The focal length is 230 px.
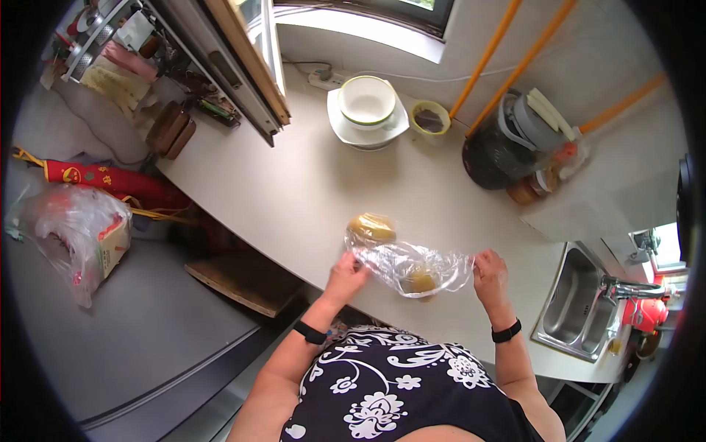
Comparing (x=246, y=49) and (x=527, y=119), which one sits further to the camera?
(x=527, y=119)

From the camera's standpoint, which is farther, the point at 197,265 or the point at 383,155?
the point at 197,265

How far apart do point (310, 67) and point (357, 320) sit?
854 mm

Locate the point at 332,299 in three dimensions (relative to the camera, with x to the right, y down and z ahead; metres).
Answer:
(-0.034, 0.161, 0.394)

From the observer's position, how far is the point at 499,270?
1.217ft

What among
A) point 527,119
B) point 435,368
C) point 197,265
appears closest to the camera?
point 435,368

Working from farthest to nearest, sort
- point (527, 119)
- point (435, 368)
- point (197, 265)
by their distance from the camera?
point (197, 265)
point (527, 119)
point (435, 368)

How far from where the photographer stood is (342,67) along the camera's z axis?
60.9 cm

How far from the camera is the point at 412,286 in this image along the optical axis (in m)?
0.471

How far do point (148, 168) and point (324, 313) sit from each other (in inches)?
42.86

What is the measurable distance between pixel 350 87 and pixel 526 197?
54.1 centimetres

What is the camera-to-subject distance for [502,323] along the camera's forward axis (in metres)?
0.320

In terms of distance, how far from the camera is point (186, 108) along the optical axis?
68.5 centimetres

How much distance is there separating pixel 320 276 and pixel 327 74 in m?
0.571

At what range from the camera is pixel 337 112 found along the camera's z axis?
51.2cm

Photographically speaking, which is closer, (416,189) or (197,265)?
(416,189)

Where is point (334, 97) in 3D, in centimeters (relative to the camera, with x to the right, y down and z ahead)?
(-4.1, -28.0, 50.7)

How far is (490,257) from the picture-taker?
0.400 meters

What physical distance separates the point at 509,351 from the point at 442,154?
1.651ft

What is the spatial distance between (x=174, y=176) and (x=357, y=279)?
0.727 m

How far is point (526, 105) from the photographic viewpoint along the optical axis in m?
0.287

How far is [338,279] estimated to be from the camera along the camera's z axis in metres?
0.407

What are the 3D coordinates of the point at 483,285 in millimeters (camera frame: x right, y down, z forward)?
(255, 141, 368)
